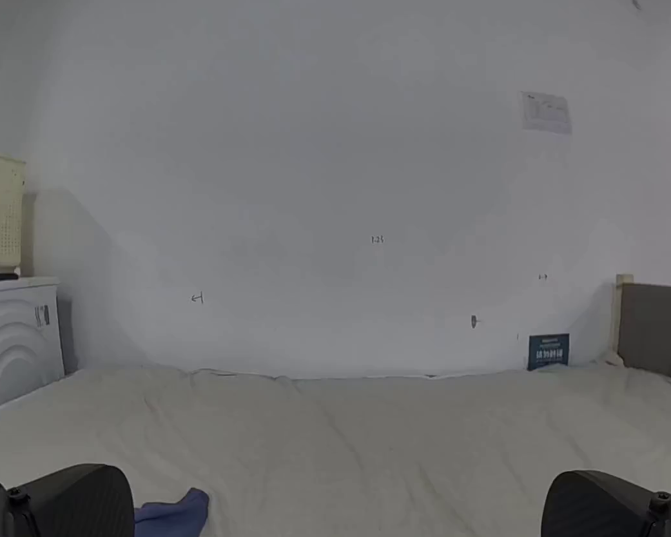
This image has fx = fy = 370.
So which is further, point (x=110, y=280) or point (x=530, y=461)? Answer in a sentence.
Comparing how far point (x=110, y=280) and point (x=530, y=461) are from the camera, the farther is point (x=110, y=280).
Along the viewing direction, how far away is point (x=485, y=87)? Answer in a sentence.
From where the picture was taken, point (x=485, y=87) is about 1.19 m away.
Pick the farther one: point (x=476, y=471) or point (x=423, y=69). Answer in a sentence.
Of the pair point (x=476, y=471) and point (x=423, y=69), the one farther out is point (x=423, y=69).
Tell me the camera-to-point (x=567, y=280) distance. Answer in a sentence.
The camera is separated from point (x=567, y=280) by 1.18 m.
